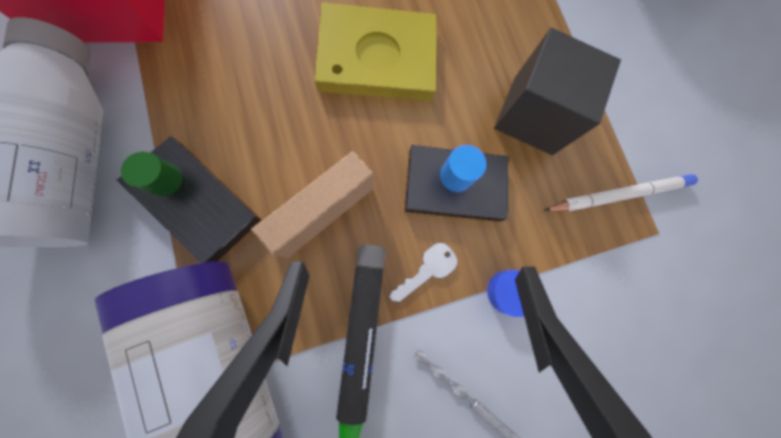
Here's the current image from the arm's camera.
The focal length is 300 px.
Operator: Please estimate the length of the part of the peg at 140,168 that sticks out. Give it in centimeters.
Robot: 2 centimeters
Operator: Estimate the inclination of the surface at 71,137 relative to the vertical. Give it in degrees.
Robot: 15°
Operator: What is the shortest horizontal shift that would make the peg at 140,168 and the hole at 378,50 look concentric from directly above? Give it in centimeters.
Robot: 15 centimeters
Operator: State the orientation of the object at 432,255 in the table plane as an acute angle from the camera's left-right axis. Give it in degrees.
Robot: 37°
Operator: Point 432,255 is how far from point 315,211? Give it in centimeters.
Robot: 7 centimeters
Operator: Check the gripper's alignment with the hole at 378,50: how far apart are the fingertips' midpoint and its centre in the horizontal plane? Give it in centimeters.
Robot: 14 centimeters
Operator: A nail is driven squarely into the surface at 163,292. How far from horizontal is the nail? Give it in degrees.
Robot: 66°
